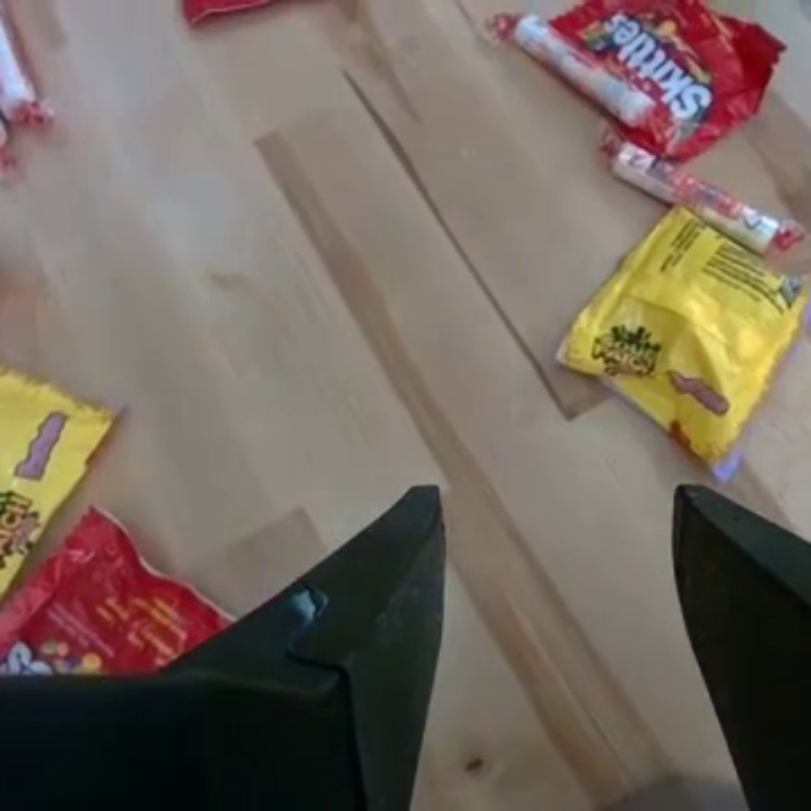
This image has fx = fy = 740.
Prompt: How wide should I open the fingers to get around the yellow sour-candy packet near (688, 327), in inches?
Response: 2.4 inches.

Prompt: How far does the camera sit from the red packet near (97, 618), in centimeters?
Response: 21.6 centimeters.

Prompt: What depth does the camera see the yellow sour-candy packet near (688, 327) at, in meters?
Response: 0.233 meters.

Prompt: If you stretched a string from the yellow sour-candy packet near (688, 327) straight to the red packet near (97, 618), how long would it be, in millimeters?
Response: 200 millimeters.

